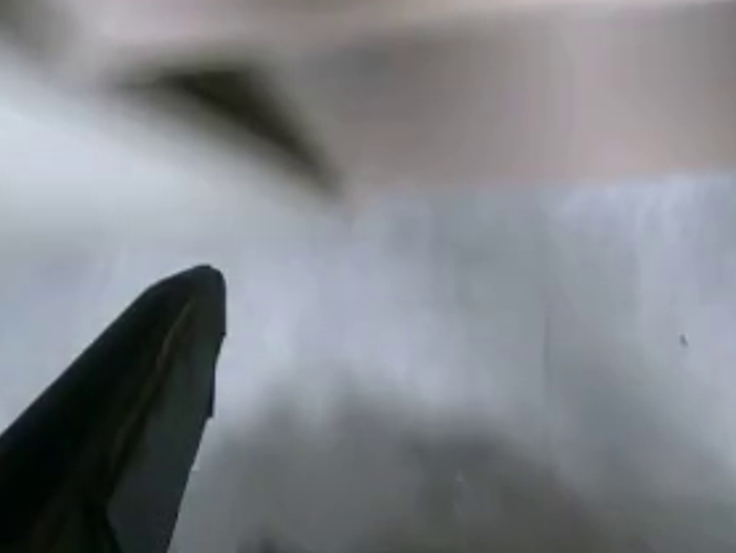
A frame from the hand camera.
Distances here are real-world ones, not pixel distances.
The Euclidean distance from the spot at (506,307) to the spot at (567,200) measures 10.4 centimetres.
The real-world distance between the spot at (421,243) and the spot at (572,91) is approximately 20.8 centimetres.
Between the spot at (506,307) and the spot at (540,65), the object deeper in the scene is the spot at (506,307).
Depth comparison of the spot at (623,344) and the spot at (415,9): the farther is the spot at (623,344).
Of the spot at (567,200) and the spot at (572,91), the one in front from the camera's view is the spot at (572,91).
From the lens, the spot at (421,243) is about 76.9 centimetres away.
